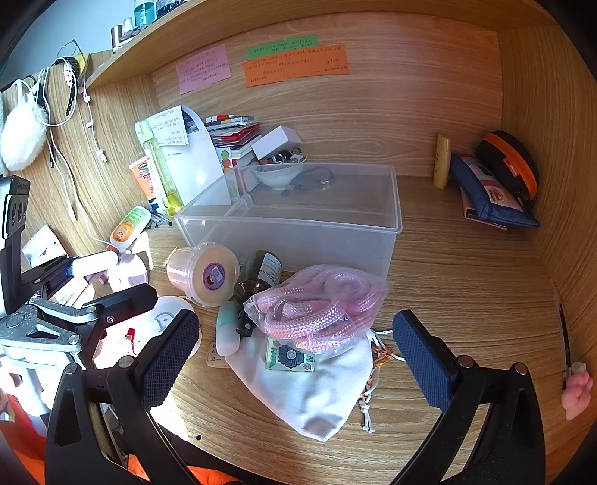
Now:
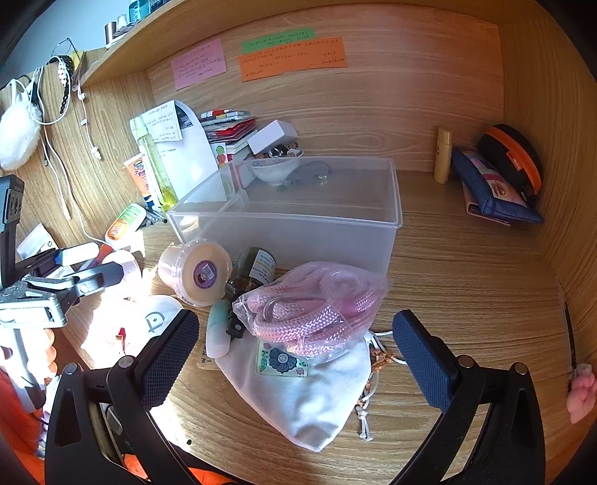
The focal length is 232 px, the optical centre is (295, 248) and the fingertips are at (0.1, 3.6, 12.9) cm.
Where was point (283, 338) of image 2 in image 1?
[292, 335]
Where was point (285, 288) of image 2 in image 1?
[293, 289]
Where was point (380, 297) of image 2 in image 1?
[381, 298]
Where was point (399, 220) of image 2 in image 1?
[399, 225]
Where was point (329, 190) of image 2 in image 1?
[331, 195]
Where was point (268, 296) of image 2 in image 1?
[278, 296]
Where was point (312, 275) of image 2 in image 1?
[317, 278]
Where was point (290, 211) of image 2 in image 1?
[294, 216]
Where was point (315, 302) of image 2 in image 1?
[321, 303]
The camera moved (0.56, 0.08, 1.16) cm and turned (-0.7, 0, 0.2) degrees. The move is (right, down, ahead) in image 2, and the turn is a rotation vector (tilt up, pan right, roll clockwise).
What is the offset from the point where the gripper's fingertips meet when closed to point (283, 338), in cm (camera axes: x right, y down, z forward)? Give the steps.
Same point in image 1: (292, 335)
Lens distortion: small
With the camera's turn undone = (292, 335) rotated by (0.7, 0, -0.2) degrees = (292, 332)
Parallax in x = 292 - 283 = 9 px, too small to triangulate
Depth ≈ 12.4 cm
Right of the camera ≈ -0.7 cm
Down from the camera ≈ 5.1 cm
Offset = (right, down, depth) - fingertips = (-0.7, 5.1, 12.4) - (0.1, 3.6, 12.9) = (-0.8, 1.5, -0.5) cm
Would the fingertips close on that exact spot? maybe
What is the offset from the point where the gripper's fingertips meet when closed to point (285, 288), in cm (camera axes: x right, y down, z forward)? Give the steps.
Same point in image 1: (293, 289)
Lens distortion: small
With the camera's turn undone = (293, 289) rotated by (0.7, 0, -0.2) degrees = (293, 286)
Parallax in x = 293 - 285 = 8 px, too small to triangulate
Depth ≈ 15.4 cm
Right of the camera = (x - centre x) × depth / focal length = (285 - 295) × 15.4 / 232 = -0.7 cm
Down from the camera = (y - centre y) × depth / focal length = (288 - 248) × 15.4 / 232 = 2.7 cm
Offset = (right, down, depth) - fingertips = (-0.7, 2.7, 15.4) - (0.1, 3.6, 12.9) = (-0.8, -0.9, 2.5) cm
Would the fingertips close on that exact spot? no
